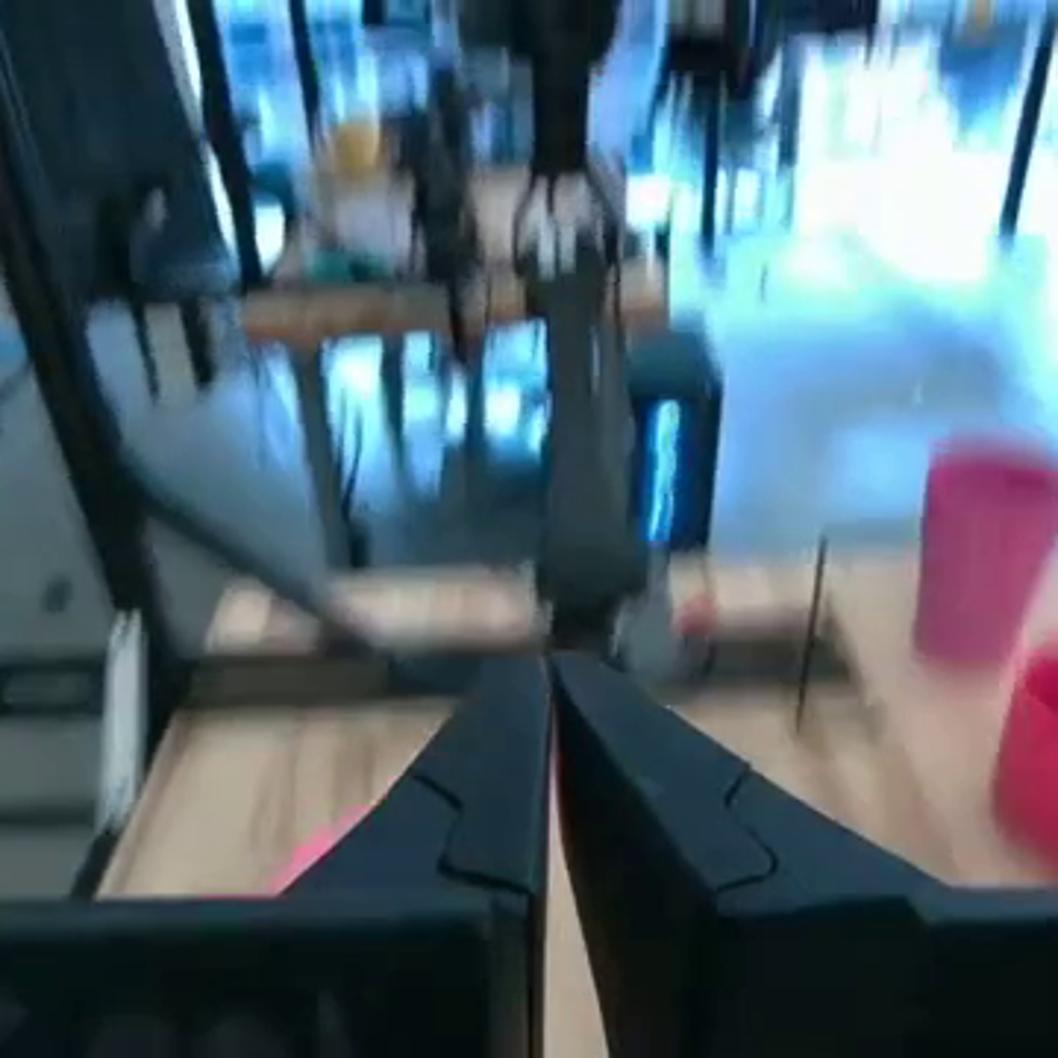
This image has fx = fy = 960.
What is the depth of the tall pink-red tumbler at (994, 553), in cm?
57.9
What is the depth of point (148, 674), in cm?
79.6
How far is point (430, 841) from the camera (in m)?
0.064
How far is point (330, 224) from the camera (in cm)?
204.5
